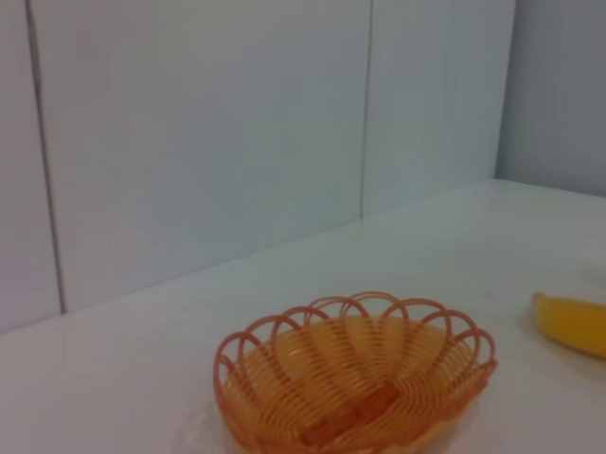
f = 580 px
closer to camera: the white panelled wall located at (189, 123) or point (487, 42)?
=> white panelled wall located at (189, 123)
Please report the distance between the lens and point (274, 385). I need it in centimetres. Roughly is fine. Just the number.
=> 33
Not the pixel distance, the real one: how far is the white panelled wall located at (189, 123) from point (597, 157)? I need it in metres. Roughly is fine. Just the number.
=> 0.66
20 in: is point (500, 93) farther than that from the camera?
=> yes
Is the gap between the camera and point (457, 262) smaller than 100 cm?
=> yes
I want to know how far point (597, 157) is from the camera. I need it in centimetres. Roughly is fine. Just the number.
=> 88
